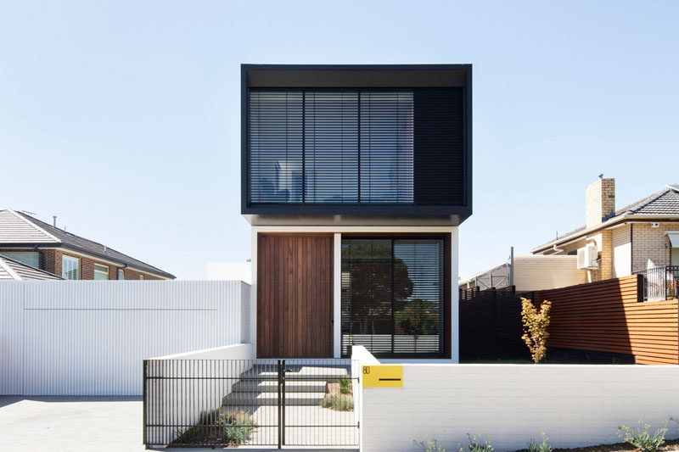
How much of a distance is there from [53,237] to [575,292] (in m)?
18.0

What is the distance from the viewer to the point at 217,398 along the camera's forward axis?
995cm

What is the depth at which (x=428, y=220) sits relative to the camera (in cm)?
1308

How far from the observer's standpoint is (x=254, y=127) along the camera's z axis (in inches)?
500

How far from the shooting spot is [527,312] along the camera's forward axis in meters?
15.3

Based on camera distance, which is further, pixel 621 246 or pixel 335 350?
pixel 621 246

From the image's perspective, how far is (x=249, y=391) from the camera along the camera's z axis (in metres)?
10.7

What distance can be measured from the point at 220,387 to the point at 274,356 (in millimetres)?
4066

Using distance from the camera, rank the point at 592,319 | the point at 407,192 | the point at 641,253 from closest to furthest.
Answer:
the point at 407,192, the point at 592,319, the point at 641,253

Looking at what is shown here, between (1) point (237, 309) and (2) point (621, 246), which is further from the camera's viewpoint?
(2) point (621, 246)

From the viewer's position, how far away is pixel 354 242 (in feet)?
46.0

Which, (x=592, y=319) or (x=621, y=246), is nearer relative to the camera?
(x=592, y=319)

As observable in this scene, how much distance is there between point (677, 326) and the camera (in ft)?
37.4

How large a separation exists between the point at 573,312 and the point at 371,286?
6559 millimetres

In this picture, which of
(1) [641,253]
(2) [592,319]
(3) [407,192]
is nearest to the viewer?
(3) [407,192]

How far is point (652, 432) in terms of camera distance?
808 centimetres

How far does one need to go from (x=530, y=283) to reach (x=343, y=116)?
13.7 meters

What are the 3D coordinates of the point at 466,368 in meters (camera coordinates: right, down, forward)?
(1.87, 2.10, 8.15)

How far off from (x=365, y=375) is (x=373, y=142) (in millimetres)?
6279

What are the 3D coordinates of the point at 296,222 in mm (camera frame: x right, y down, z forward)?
(-1045, -83, 13500)

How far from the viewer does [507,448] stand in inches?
317

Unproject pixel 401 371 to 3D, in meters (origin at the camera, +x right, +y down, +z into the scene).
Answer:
(0.91, 2.12, 8.09)

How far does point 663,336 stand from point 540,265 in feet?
36.0
